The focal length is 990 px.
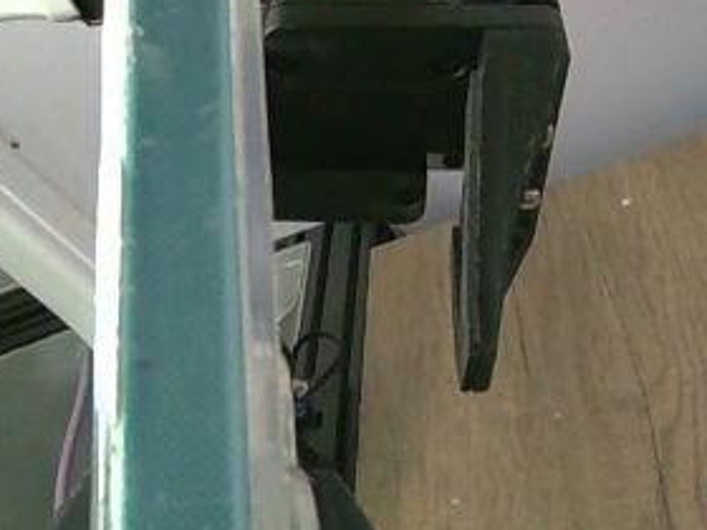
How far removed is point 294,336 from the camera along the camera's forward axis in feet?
2.62

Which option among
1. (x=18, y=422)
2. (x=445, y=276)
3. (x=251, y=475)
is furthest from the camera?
(x=18, y=422)

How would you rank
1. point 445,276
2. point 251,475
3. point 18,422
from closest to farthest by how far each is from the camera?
point 251,475 < point 445,276 < point 18,422

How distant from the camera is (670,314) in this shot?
63.3 centimetres

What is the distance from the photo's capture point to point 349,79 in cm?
24.1

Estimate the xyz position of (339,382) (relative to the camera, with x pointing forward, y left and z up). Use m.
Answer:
(0.723, 0.012, -0.083)

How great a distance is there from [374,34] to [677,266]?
0.48 metres

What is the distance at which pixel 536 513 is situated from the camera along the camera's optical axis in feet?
1.88

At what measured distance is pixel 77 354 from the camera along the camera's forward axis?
94.3 centimetres

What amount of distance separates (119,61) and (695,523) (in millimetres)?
515

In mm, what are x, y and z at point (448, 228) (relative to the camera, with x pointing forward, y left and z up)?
(811, -74, 31)

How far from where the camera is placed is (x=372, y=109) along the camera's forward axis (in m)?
0.25

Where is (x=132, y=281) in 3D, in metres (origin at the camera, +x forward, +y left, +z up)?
(0.059, 0.013, -0.001)

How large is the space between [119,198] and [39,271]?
0.49 m

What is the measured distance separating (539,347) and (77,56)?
45.1 centimetres

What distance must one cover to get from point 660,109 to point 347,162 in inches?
24.18

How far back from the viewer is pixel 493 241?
8.20 inches

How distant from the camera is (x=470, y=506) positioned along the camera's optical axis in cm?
59.7

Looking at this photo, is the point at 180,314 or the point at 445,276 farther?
the point at 445,276

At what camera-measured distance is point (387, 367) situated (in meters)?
0.72

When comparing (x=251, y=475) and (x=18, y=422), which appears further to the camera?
(x=18, y=422)

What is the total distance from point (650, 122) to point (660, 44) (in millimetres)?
70
